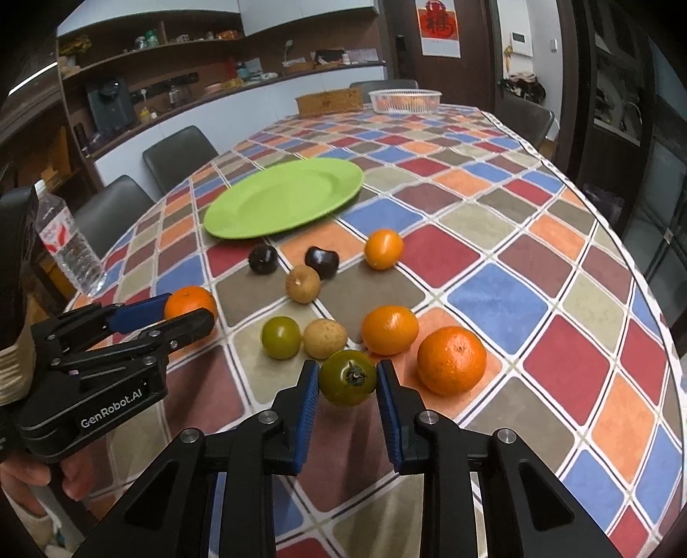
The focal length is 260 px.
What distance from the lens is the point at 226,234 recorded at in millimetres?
266

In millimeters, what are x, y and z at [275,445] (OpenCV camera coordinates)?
(-22, 45, 69)

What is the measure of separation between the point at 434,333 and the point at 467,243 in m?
0.131

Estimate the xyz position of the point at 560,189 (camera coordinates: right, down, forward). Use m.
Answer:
(0.344, -0.172, 0.297)

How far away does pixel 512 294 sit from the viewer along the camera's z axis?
0.183 meters

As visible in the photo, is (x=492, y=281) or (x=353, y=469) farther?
(x=492, y=281)

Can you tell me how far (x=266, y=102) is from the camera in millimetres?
1534

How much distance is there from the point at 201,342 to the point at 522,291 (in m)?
0.267

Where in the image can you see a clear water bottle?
[68,245]

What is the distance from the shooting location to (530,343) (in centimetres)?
15.2

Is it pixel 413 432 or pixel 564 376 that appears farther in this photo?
pixel 564 376

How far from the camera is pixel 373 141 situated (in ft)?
1.605

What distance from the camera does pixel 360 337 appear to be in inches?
7.01

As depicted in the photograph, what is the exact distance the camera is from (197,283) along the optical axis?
246 mm

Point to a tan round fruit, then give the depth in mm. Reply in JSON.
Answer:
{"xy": [325, 338], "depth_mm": 158}

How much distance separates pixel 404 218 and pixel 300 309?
0.486 feet

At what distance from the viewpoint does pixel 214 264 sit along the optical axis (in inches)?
10.36

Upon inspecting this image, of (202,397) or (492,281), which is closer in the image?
(202,397)

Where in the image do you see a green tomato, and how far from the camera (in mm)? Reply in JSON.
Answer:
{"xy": [348, 377], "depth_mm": 106}

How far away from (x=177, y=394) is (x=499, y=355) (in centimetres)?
23.3
